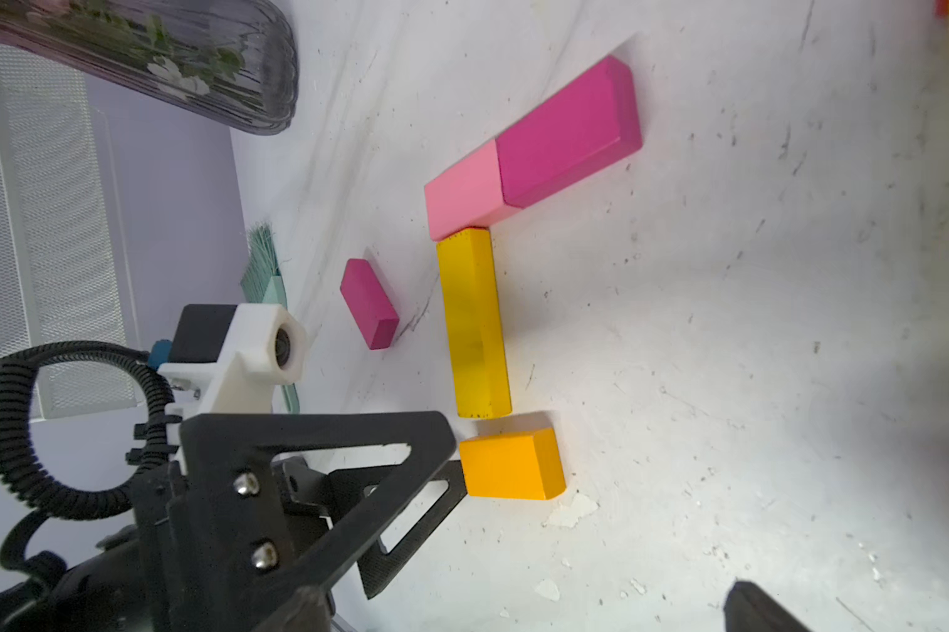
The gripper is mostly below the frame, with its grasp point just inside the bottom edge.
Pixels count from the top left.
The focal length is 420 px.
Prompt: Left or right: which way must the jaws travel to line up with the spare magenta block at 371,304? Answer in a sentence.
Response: With the gripper as reference, the spare magenta block at 371,304 sits to the left.

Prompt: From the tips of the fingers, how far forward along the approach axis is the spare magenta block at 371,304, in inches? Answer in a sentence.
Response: The approach-axis offset between the TCP and the spare magenta block at 371,304 is 8.6 in.

